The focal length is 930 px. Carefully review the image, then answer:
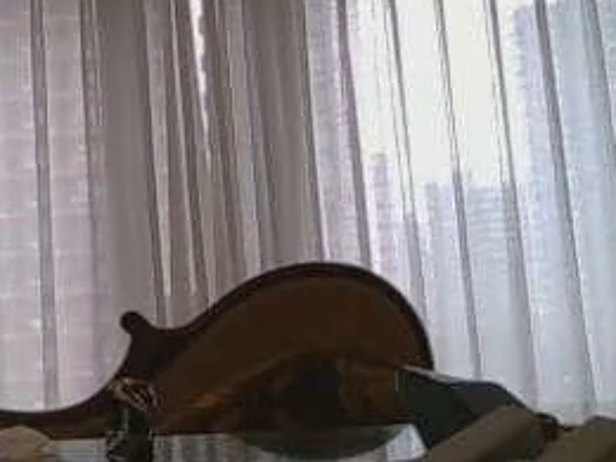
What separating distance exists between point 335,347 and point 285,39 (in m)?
1.344

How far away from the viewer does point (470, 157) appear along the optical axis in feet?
10.975

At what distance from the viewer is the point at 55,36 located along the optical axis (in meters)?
3.162

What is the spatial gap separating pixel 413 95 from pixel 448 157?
0.808 ft

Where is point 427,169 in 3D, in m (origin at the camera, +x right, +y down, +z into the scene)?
(0.401, -0.218, 3.324)

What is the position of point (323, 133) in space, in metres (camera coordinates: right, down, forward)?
(0.047, -0.342, 3.289)

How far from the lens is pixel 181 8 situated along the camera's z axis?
3.241 m

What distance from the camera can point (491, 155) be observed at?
3.356 m

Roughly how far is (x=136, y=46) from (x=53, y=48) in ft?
0.967

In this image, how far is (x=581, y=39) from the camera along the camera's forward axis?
3.430 metres

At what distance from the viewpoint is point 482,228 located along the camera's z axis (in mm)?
3330

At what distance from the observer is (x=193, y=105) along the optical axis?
3.228 m

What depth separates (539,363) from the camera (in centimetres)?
331.5

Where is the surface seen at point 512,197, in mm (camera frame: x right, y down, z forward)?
(685, -120, 3351)

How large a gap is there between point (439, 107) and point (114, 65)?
1.144m

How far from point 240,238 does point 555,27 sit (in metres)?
1.338

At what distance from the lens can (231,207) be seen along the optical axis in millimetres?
3220
